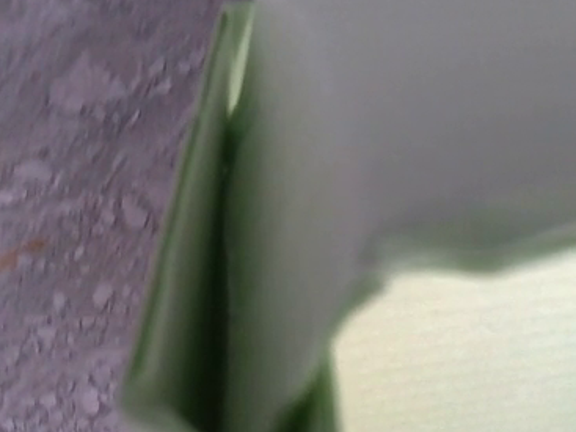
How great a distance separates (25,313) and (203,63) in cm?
5.2

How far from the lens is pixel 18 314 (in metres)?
0.102

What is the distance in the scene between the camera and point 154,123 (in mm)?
96

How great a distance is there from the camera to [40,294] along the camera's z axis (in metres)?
0.101

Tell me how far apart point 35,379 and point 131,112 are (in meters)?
0.052

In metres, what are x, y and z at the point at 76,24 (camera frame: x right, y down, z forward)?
(-0.031, -0.028, 0.089)

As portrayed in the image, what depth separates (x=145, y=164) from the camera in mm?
98

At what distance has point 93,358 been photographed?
108 millimetres

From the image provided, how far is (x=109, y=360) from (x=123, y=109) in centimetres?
4.6

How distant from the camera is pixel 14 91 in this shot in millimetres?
90

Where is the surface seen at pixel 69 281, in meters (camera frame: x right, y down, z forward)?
(-0.037, 0.011, 0.102)

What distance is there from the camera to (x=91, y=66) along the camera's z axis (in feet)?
0.299

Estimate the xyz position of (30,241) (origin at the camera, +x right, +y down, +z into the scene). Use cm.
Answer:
(-4.3, 0.4, 9.8)

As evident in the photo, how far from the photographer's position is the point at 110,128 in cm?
9.5

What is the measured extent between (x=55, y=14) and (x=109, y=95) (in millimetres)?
13

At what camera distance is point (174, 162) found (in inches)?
3.87

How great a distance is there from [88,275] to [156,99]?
3.2 centimetres
